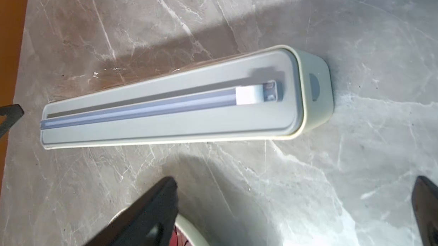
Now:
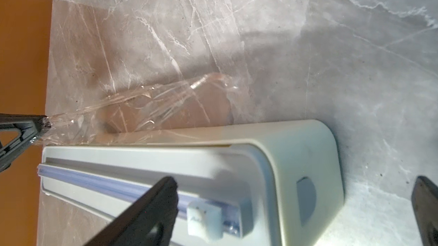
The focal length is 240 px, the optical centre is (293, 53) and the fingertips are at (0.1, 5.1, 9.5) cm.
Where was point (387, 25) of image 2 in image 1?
out of view
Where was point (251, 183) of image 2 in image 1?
[283, 70]
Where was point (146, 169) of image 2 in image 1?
[184, 87]
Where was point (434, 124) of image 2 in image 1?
[394, 48]
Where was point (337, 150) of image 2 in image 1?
[329, 75]
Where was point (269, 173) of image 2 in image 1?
[295, 63]
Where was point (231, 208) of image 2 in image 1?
[269, 84]
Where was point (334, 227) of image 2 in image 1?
[327, 128]
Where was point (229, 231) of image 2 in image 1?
[268, 98]
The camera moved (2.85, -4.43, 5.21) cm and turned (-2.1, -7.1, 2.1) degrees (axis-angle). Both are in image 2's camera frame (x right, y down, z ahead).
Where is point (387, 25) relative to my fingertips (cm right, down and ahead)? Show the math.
In image 1: out of view, so can't triangulate
Estimated depth ≈ 12.8 cm
Right of the camera = (x - centre x) × depth / focal length = (387 - 293) × 12.8 / 240 = 5.0 cm
Down from the camera = (y - centre y) × depth / focal length = (25 - 53) × 12.8 / 240 = -1.5 cm
Offset = (right, down, depth) - fingertips = (5.0, -1.5, 12.8) - (0.1, 5.1, 9.5) = (4.9, -6.6, 3.3) cm
Would the fingertips close on that exact spot? no
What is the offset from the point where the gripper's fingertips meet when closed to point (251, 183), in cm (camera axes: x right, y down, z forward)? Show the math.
In image 1: (283, 70)
Lens distortion: small
Without the rotation = (283, 70) rotated by (2.1, 7.1, -2.1) degrees = (313, 61)
Shift in y = 61 - 183 = -122 px
Pixels from centre = 61 - 53 = 8 px
Depth = (focal length × move down - pixels from centre × move ahead) / shift = (240 × (-4.43) - 8 × 5.21) / (-122) = (-1063.2 - 41.68) / (-122) = -1104.88 / (-122) = 9.1 cm
Right of the camera ≈ -1.6 cm
Down from the camera ≈ 4.6 cm
Offset = (right, down, depth) - fingertips = (-1.6, 4.6, 9.1) - (0.1, 5.1, 9.5) = (-1.7, -0.5, -0.4) cm
Would the fingertips close on that exact spot? yes
